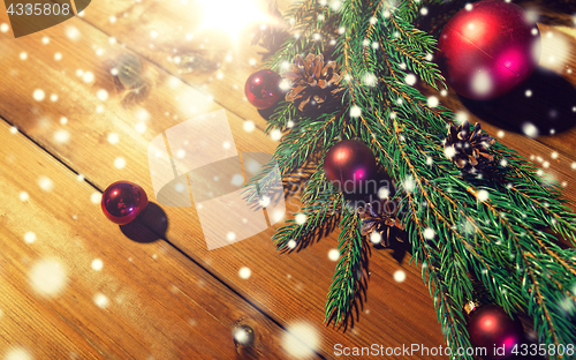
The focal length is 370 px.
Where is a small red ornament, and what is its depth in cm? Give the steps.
Position in the image: (350, 166)
Opposite edges: (342, 141), (358, 193)
Size in pixels = √((358 − 342)² + (193 − 141)²) = 54 px
Physical size ≈ 3.5 cm
Distance from the camera = focal length × physical size ÷ size in pixels = 370 × 3.5 ÷ 54 = 24.0 cm
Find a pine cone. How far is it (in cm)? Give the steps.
Position in the image: (313, 83)
Opposite edges: (298, 55), (327, 111)
Size in pixels = √((327 − 298)² + (111 − 55)²) = 63 px
Physical size ≈ 4.3 cm
Distance from the camera = focal length × physical size ÷ size in pixels = 370 × 4.3 ÷ 63 = 25.3 cm
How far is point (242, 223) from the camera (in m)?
0.278
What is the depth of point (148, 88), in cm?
31.9
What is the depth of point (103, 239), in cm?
27.7
